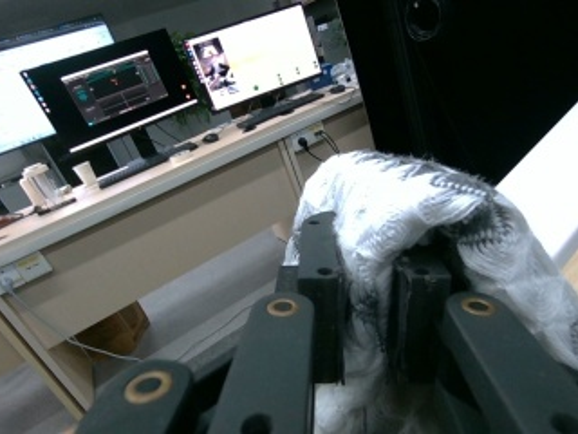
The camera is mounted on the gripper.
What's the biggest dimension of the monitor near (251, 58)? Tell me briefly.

Best guess, 59.2 cm.

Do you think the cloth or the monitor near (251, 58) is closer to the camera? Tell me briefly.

the cloth

